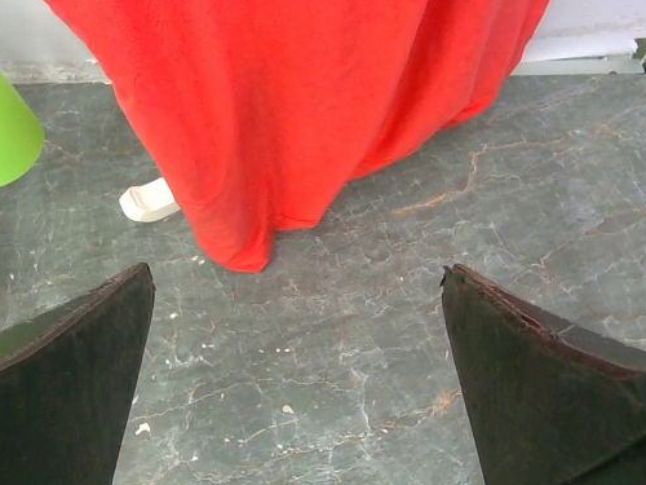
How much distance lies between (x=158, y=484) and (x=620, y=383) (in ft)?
1.23

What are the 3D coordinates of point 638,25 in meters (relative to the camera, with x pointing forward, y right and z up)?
(0.541, 0.338, 0.233)

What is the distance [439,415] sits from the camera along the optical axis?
15.57 inches

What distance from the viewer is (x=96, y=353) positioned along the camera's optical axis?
0.11 metres

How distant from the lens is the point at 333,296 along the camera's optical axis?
0.43 metres

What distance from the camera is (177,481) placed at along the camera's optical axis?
0.37m

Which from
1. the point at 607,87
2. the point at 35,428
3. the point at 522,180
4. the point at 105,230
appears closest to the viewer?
the point at 35,428

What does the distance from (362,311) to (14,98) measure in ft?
1.02

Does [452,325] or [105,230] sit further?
[105,230]

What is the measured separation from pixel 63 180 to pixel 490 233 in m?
0.41

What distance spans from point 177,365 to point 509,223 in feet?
1.04

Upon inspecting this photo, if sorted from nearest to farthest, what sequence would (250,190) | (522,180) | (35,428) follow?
(35,428) < (250,190) < (522,180)

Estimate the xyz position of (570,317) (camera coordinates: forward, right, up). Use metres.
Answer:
(0.431, 0.206, -0.062)

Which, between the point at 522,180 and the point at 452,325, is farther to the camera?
the point at 522,180

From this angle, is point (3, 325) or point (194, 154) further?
point (3, 325)

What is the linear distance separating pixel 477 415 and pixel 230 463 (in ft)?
0.99

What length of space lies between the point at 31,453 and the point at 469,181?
0.46 meters

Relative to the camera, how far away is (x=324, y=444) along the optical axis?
15.14 inches

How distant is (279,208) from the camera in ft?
1.36

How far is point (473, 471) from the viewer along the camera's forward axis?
380 millimetres

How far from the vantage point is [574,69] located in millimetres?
554

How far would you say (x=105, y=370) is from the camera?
112mm

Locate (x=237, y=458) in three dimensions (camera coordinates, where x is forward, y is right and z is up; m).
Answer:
(0.379, -0.065, -0.161)
